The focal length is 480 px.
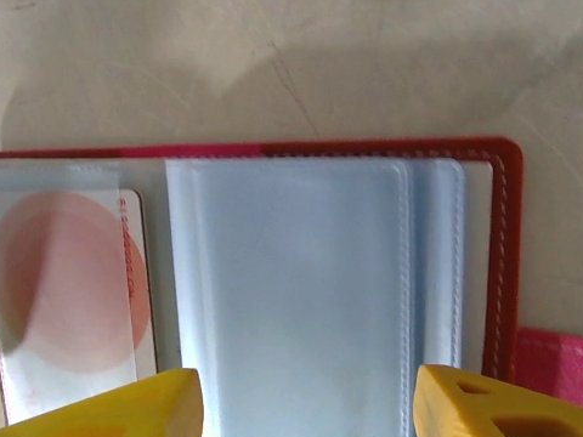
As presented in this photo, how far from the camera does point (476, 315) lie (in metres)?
0.101

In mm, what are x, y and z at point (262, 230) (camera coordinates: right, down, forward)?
(-7, 3, 112)

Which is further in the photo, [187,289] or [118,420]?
[187,289]

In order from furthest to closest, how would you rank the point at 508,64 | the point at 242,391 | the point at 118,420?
the point at 242,391
the point at 508,64
the point at 118,420

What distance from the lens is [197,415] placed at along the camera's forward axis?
0.092 meters

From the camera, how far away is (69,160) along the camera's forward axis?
0.135m

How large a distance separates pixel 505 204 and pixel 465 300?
2.2 centimetres

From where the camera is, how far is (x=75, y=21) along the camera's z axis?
0.134m

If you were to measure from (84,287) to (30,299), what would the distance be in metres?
0.021

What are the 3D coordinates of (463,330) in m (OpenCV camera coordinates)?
(0.036, 0.024, 0.100)

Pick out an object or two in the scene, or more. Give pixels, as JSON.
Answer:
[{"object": "empty bluish clear sleeves", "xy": [293, 310]}]

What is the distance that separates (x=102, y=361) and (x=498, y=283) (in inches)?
4.20

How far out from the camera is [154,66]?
127 mm

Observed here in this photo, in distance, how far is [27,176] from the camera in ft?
0.442

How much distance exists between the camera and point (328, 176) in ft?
0.345

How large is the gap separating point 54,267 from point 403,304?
0.097 m

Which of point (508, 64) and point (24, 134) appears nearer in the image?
point (508, 64)

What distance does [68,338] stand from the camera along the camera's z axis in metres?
0.138
